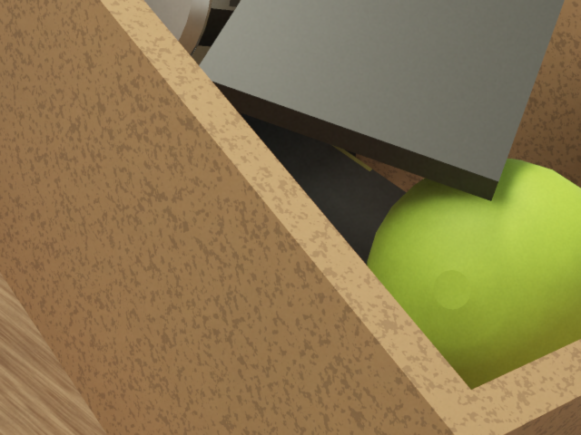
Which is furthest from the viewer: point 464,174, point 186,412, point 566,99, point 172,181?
point 566,99

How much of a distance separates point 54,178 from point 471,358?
133mm

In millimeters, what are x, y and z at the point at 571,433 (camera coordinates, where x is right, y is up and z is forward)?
(68, -53, 312)

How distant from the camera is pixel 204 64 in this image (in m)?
0.384

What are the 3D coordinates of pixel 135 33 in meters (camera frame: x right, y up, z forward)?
(-0.040, 0.047, 0.328)

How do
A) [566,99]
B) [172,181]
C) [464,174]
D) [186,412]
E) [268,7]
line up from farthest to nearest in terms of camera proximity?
[566,99] > [268,7] > [464,174] > [186,412] > [172,181]

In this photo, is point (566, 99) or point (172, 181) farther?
point (566, 99)

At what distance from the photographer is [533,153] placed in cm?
47.8

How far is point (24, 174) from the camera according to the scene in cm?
38.7

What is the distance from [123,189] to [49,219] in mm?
46

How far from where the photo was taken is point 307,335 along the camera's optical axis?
0.298 meters

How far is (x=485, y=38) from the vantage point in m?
0.407

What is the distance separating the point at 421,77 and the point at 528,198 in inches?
2.01

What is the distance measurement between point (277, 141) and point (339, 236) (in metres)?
0.177

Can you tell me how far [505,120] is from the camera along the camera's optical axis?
0.384 metres

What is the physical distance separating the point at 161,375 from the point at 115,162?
0.060m

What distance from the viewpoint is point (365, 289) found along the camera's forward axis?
0.289m

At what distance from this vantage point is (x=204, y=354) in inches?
13.13

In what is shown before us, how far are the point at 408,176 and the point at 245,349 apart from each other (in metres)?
0.213

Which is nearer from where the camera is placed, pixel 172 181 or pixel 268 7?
pixel 172 181

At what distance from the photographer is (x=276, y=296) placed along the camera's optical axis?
0.304m

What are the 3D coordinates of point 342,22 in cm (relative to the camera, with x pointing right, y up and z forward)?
(1.6, 6.2, 40.4)
